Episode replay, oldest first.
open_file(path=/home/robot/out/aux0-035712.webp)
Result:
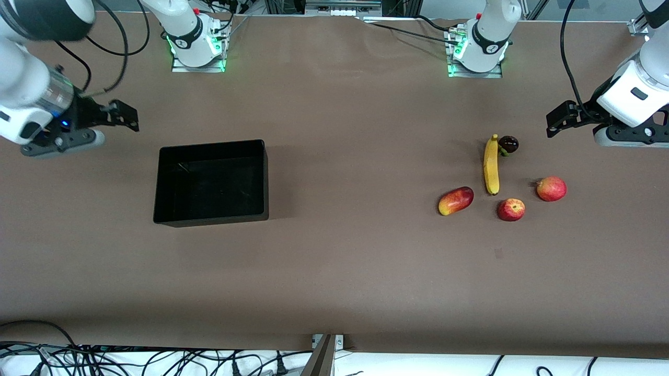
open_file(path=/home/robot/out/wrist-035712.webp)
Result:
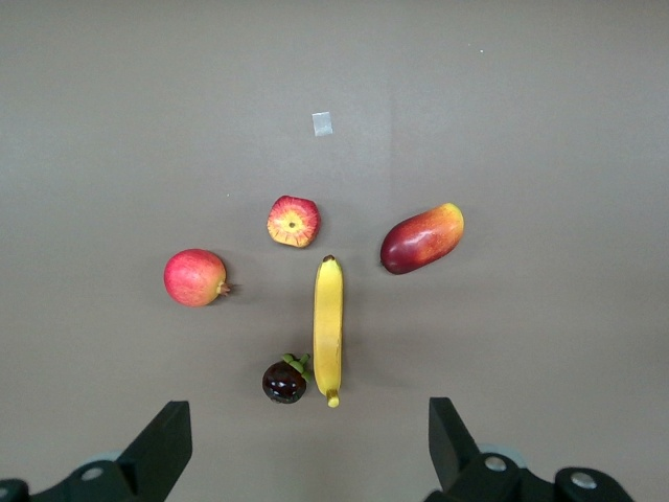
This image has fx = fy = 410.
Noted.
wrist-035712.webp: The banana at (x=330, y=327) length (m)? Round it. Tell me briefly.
Roughly 0.18 m at its longest.

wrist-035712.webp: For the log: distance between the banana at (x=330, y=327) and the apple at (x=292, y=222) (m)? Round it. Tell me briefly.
I'd say 0.15 m.

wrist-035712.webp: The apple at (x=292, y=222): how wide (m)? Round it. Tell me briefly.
Just about 0.06 m.

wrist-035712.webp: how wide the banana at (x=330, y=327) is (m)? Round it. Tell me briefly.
0.04 m wide.

